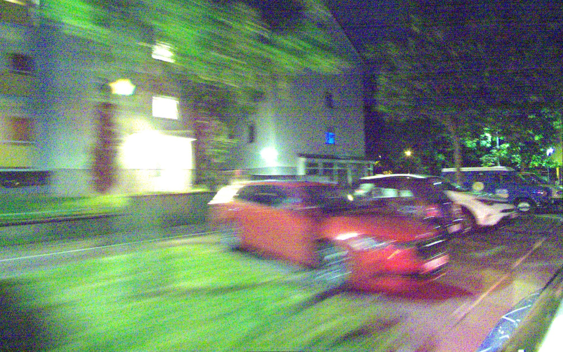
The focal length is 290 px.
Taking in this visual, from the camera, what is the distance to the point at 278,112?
1893cm

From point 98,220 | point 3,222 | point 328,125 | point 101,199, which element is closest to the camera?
point 3,222

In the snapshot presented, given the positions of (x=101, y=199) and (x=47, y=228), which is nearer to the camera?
(x=47, y=228)

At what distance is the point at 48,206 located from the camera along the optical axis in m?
8.29

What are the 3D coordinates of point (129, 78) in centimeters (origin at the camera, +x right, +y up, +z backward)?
(-161, 98, -315)

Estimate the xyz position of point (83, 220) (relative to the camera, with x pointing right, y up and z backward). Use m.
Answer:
(-5.32, -1.25, -7.96)

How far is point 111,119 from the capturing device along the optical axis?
11244 mm

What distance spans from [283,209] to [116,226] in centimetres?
611

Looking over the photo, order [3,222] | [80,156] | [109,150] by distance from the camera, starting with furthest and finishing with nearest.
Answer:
1. [80,156]
2. [109,150]
3. [3,222]

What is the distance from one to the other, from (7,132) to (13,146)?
4.96 feet

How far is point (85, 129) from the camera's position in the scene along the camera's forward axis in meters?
12.0

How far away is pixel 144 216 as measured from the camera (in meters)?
9.01

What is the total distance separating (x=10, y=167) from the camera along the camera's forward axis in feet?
37.0

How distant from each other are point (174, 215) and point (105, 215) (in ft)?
6.56

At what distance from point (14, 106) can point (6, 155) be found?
2466mm

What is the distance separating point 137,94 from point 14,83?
1240cm

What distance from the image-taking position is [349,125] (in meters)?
24.0

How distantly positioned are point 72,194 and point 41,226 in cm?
468

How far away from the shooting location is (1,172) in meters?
11.8

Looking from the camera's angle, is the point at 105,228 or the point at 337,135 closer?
the point at 105,228

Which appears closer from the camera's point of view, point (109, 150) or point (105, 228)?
point (105, 228)

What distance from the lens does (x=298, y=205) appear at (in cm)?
440

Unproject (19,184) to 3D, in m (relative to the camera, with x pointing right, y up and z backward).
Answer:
(-11.26, -0.51, -12.70)
